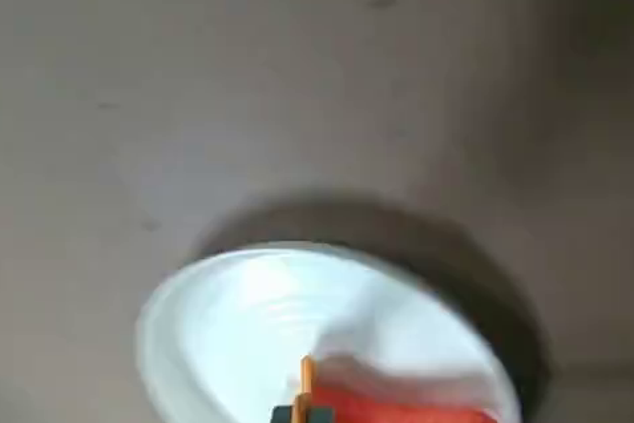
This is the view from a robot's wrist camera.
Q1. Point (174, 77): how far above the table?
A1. 0.0 cm

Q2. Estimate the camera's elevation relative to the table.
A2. 17.4 cm

